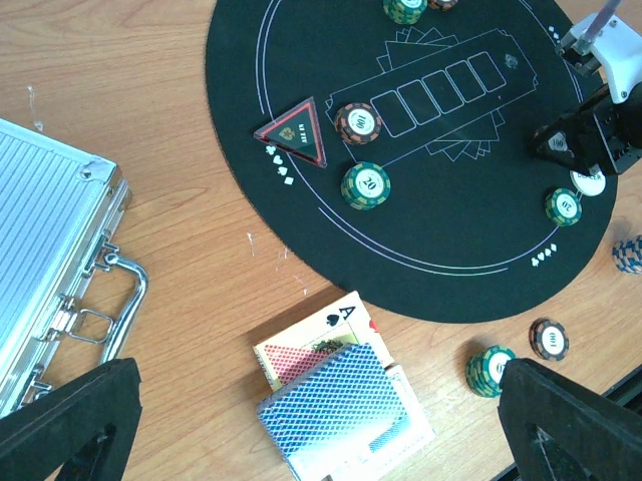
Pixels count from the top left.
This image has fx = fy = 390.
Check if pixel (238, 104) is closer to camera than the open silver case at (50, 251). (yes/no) No.
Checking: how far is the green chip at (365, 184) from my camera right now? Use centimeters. Approximately 34.9 centimeters.
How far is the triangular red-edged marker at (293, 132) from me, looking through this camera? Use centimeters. Its depth is about 35.7 centimeters.
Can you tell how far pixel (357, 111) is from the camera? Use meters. Depth: 0.369 meters.
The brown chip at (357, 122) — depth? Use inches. Depth: 14.4 inches.
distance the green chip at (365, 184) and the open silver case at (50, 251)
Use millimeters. About 240 millimeters apart.
